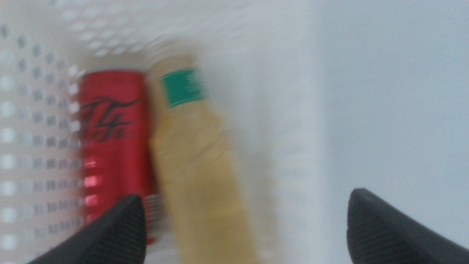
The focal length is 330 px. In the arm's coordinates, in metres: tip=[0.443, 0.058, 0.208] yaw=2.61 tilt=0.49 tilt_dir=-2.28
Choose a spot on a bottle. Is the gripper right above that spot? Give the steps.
Bottle: pixel (207, 215)
Going straight down, the gripper lands at: (226, 194)
Error right in the picture ≈ -0.013 m
Error up in the picture ≈ -0.013 m
Picture right, in the arm's axes = (cos(yaw), sin(yaw)) = (cos(2.61), sin(2.61)) = (-0.862, 0.507)
Picture up, in the arm's axes = (-sin(yaw), cos(yaw)) = (-0.507, -0.862)
Move = error right × picture right + error up × picture up = -0.013 × (-0.862, 0.507) + (-0.013) × (-0.507, -0.862) = (0.018, 0.005) m
Goal = tip + move = (0.443, 0.058) + (0.018, 0.005) = (0.461, 0.063) m
Distance to move = √(0.018² + 0.005²) = 0.019 m
Lined up (within 0.02 m)? 0.019 < 0.02, so yes
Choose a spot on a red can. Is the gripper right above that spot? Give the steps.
Red can: pixel (114, 111)
Going straight down, the gripper lands at: (226, 194)
Error right in the picture ≈ -0.083 m
Error up in the picture ≈ 0.067 m
Picture right, in the arm's axes = (cos(yaw), sin(yaw)) = (cos(2.61), sin(2.61)) = (-0.862, 0.507)
Picture up, in the arm's axes = (-sin(yaw), cos(yaw)) = (-0.507, -0.862)
Move = error right × picture right + error up × picture up = -0.083 × (-0.862, 0.507) + 0.067 × (-0.507, -0.862) = (0.038, -0.100) m
Goal = tip + move = (0.443, 0.058) + (0.038, -0.100) = (0.481, -0.042) m
Distance to move = √(0.038² + (-0.100)²) = 0.107 m
Lined up (within 0.02 m)? 0.107 ≥ 0.02, so no
